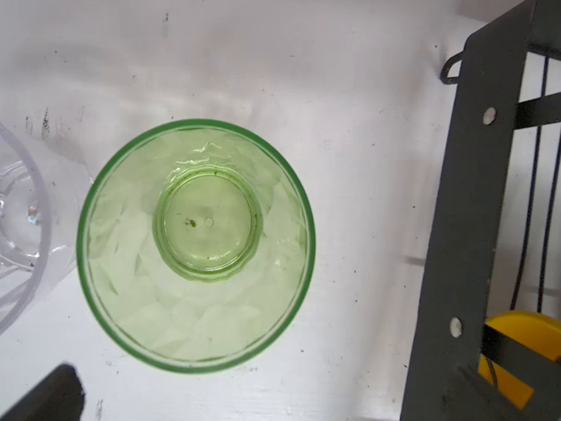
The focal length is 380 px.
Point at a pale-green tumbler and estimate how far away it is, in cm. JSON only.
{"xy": [196, 245], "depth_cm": 22.2}
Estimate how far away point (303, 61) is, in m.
0.234
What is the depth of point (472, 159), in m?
0.190
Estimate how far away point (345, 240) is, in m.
0.231
